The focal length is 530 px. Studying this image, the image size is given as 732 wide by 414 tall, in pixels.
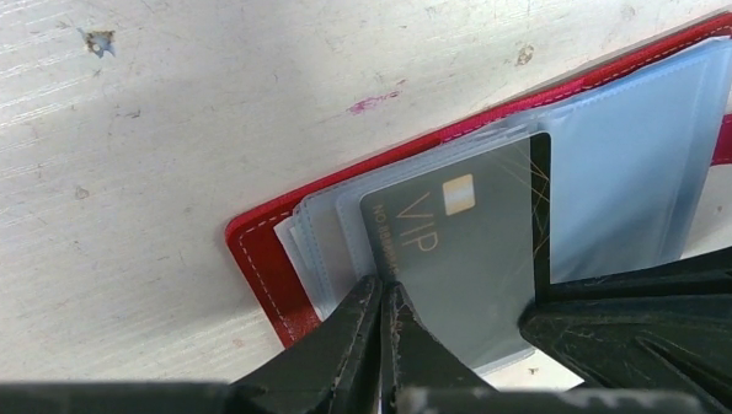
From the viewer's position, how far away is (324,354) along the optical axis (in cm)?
8.9

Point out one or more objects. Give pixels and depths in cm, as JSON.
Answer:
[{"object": "card holder", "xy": [265, 257], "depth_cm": 13.6}]

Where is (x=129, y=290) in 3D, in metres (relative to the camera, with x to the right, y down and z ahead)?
(-0.055, 0.020, 0.128)

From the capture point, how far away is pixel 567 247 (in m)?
0.177

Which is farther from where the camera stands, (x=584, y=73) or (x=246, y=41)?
(x=584, y=73)

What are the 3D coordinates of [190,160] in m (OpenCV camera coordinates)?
(-0.037, -0.010, 0.116)

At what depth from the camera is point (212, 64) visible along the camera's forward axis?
10.6 cm

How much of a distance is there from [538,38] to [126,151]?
9.9 centimetres

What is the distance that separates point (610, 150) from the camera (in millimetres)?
160

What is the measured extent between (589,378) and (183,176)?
0.468 ft

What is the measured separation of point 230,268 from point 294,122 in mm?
42

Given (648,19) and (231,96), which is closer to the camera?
(231,96)

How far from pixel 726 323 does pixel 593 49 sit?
0.279ft

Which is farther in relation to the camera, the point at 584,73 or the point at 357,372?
the point at 584,73

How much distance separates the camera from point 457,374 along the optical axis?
0.265 feet

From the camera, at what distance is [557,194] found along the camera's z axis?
16.0 centimetres

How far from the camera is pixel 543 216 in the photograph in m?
0.163

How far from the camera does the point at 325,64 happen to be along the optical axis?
115 millimetres
